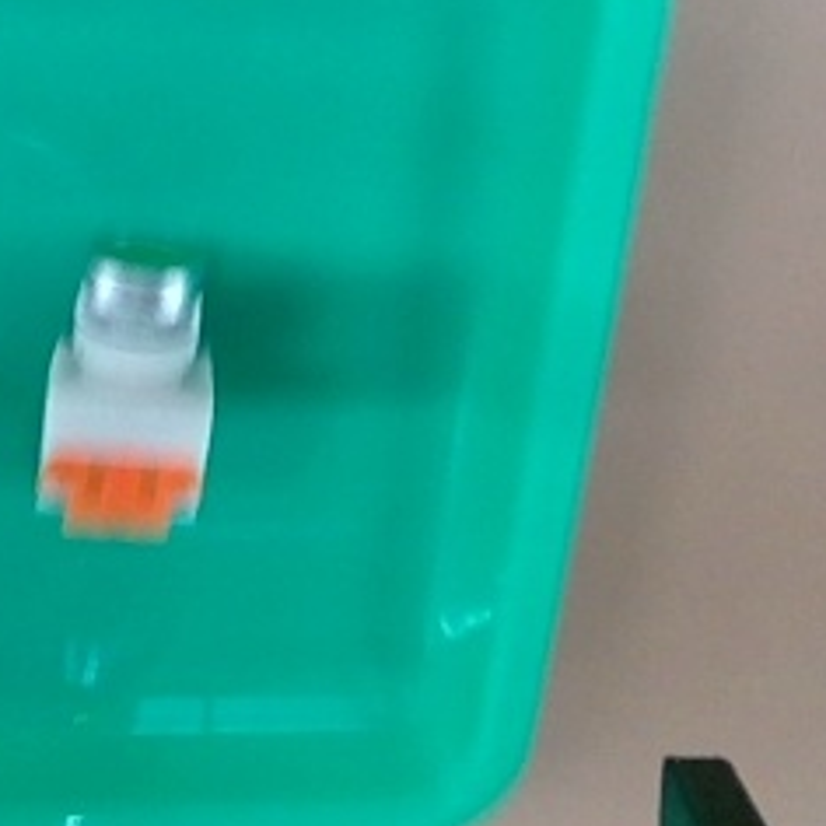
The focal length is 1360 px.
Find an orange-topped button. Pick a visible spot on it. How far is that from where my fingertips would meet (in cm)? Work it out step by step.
Where the fingertips would meet: pixel (265, 787), depth ≈ 16.4 cm
Orange-topped button: pixel (134, 418), depth ≈ 29.7 cm
Ahead = object depth − fingertip depth = 29.7 − 16.4 = 13.3 cm
Right of the fingertips ≈ -3.7 cm
Down from the fingertips ≈ -3.1 cm
Distance = √(ahead² + right² + down²) = √(13.3² + (-3.7)² + (-3.1)²) = 14.1 cm
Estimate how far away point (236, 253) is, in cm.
31.8
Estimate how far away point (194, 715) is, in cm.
36.3
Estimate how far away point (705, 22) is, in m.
0.31
